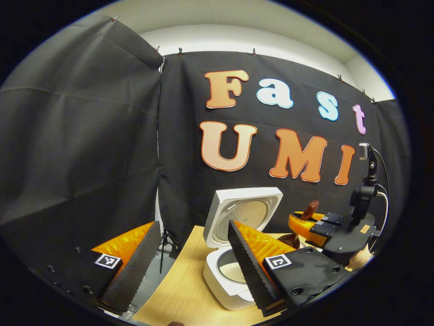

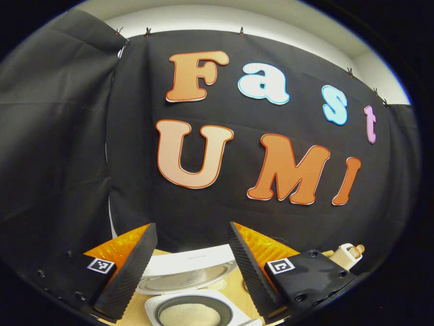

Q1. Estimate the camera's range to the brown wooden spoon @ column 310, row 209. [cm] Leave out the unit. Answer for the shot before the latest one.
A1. 20.5

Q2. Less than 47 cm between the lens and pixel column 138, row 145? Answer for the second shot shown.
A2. nope

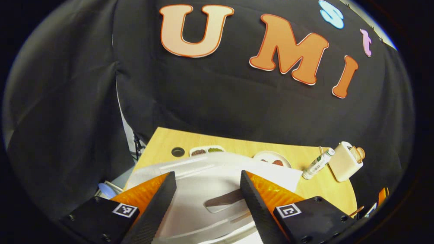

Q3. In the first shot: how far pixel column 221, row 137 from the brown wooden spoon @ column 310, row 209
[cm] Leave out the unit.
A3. 66.6

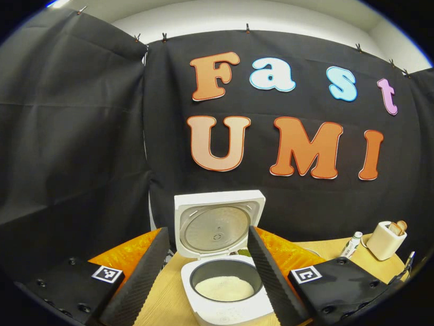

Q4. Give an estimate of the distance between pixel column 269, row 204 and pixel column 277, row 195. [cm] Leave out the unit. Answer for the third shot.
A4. 1.5

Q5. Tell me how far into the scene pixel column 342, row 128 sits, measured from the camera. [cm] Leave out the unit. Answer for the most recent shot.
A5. 66.0

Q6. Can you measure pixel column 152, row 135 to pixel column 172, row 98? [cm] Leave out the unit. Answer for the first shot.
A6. 30.8

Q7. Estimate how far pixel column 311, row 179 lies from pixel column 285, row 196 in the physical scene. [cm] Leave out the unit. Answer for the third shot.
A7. 62.9

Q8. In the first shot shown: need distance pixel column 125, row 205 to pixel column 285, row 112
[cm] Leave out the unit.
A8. 105.3

